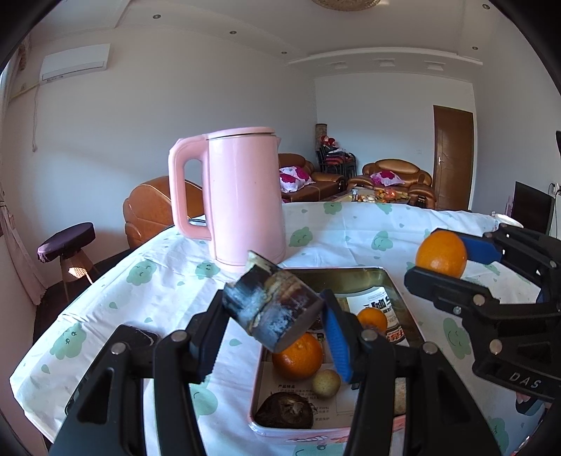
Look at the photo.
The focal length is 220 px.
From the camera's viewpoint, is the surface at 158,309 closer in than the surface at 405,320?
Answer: no
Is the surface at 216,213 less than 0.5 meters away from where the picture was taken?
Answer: yes
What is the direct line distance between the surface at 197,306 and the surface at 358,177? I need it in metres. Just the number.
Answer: 3.693
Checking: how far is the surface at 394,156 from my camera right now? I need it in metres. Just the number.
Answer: 3.556
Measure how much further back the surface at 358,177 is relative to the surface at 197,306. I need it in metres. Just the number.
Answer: 3.134
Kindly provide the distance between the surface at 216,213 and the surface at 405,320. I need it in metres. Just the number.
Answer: 0.298
